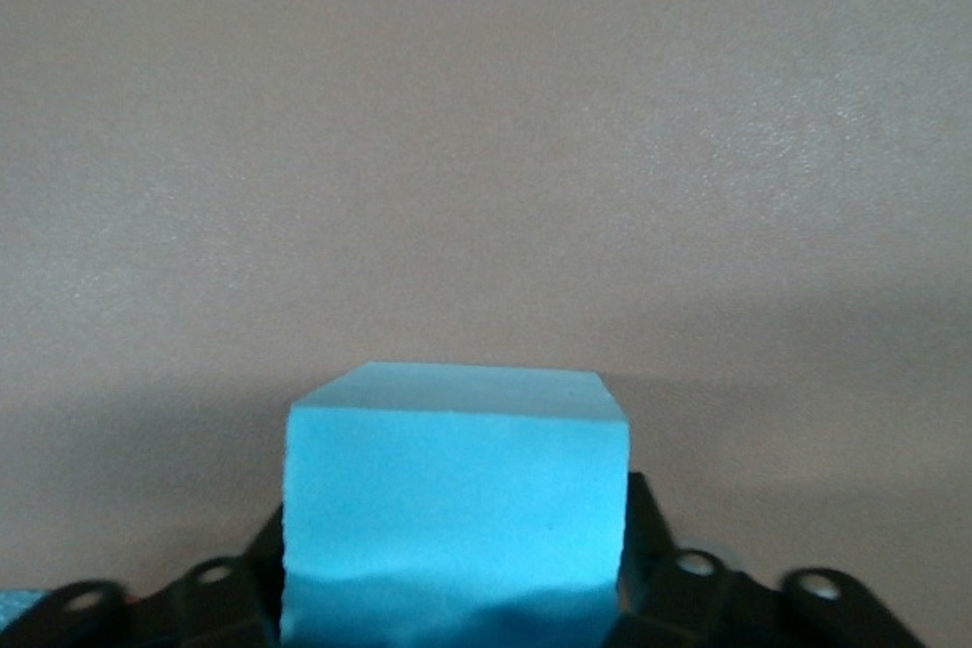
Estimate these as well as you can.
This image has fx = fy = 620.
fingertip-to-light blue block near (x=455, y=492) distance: 62 millimetres.
